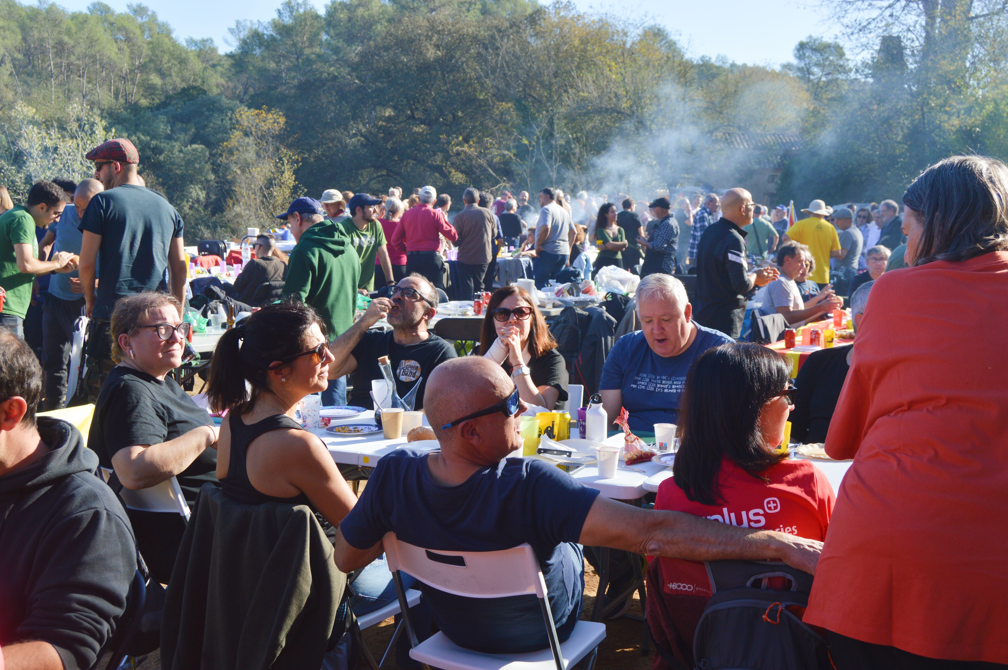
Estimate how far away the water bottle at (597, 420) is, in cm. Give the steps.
Edges: (596, 393), (596, 441)
True size ~ 19.3 cm
Apparent size = 441 - 393 = 48 px
Focal length ~ 760 px
Depth = focal length * true size / apparent size = 760 * 19.3 / 48 = 305.6 cm
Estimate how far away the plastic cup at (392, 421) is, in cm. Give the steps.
Edges: (391, 407), (391, 439)
True size ~ 13.3 cm
Apparent size = 439 - 407 = 32 px
Depth = focal length * true size / apparent size = 760 * 13.3 / 32 = 315.9 cm
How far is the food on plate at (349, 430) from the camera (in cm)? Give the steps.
Edges: (327, 430), (370, 429)
True size ~ 18.7 cm
Apparent size = sqrt((370 - 327)**2 + (430 - 429)**2) = 43 px
Depth = focal length * true size / apparent size = 760 * 18.7 / 43 = 330.5 cm
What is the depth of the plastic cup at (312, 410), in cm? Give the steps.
Edges: (311, 394), (311, 430)
True size ~ 15.9 cm
Apparent size = 430 - 394 = 36 px
Depth = focal length * true size / apparent size = 760 * 15.9 / 36 = 335.7 cm
